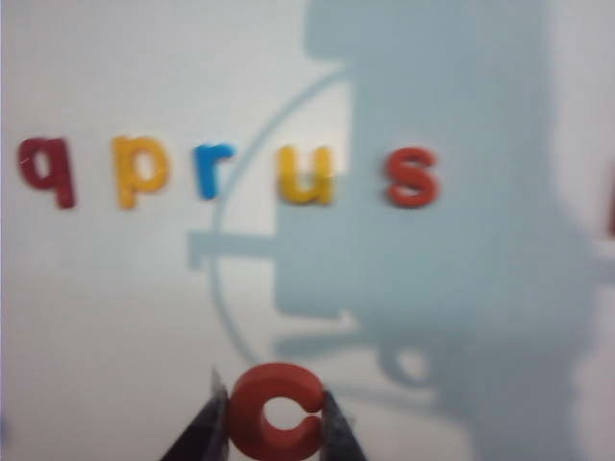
**Question:** In terms of distance from the camera, by what margin does point column 8, row 110 exceed point column 578, row 83?
A: 6.7 centimeters B: 3.8 centimeters
**Answer:** B

**Question:** is point column 169, row 417 nearer to camera compared to point column 436, row 73
A: No B: Yes
**Answer:** A

**Question:** Camera distance of point column 216, row 298?
A: 9.4 centimeters B: 43.6 centimeters C: 20.3 centimeters D: 4.4 centimeters
**Answer:** C

**Question:** Compute the norm of the vector from point column 8, row 110 to point column 436, row 73.
A: 11.0 centimeters B: 18.6 centimeters
**Answer:** B

**Question:** Can you tell how far point column 390, row 75 is from the camera?
A: 76.5 centimeters B: 35.7 centimeters C: 16.7 centimeters
**Answer:** C

**Question:** How far back from the lens is point column 114, row 21?
A: 9.5 centimeters B: 17.9 centimeters
**Answer:** B

**Question:** Please give distance of point column 578, row 83 from point column 169, row 417.
A: 12.5 centimeters B: 23.5 centimeters
**Answer:** B

